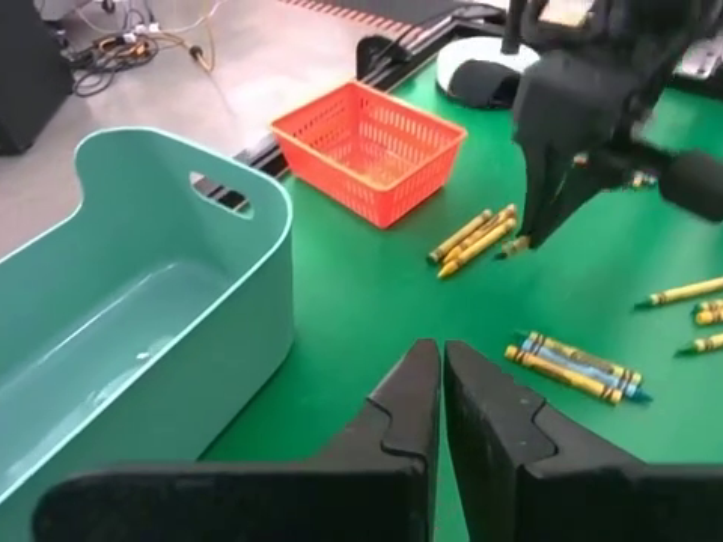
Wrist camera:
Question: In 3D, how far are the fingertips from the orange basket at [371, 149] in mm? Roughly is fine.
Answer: 425

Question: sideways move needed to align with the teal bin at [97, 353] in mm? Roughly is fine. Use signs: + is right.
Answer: -226

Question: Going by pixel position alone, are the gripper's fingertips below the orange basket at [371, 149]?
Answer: yes

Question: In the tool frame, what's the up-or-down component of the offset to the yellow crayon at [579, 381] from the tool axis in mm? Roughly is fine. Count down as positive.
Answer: 122

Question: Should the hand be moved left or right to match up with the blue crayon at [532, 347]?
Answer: right

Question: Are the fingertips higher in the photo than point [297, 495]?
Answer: yes

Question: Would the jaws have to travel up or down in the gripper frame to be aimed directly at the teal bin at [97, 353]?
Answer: down

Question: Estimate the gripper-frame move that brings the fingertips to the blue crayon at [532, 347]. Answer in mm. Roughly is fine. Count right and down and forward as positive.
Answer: 84, 109, 209

